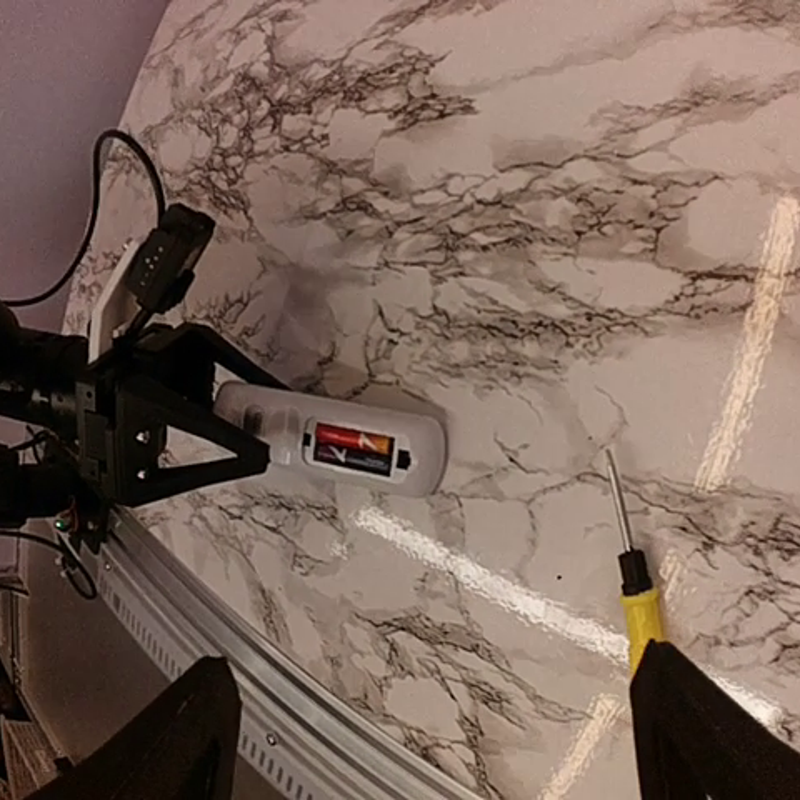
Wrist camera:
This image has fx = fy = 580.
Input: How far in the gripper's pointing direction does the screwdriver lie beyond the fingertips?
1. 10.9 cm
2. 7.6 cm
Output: 1
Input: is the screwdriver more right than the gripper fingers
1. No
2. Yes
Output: 2
